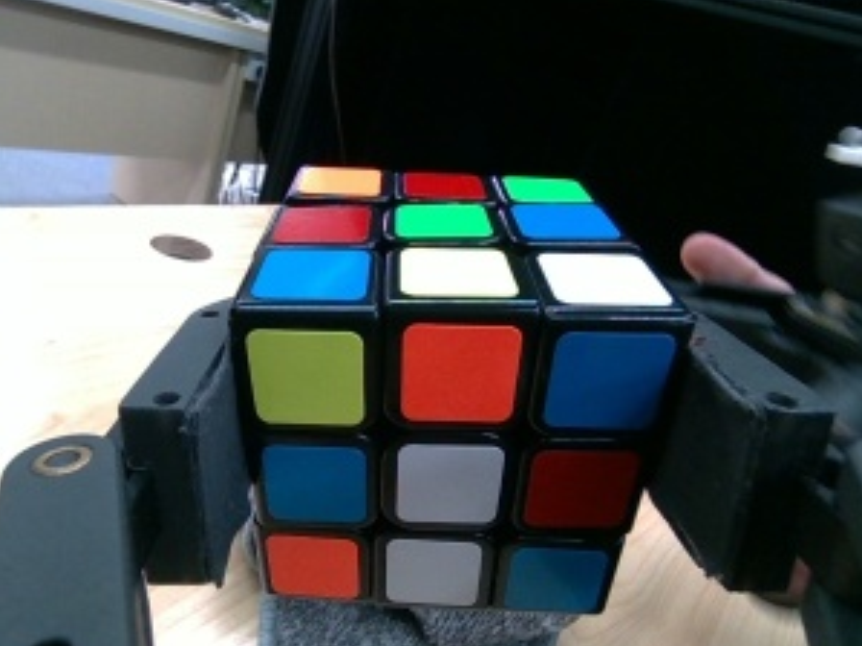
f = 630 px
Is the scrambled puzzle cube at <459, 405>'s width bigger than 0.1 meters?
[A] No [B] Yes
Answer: [A] No
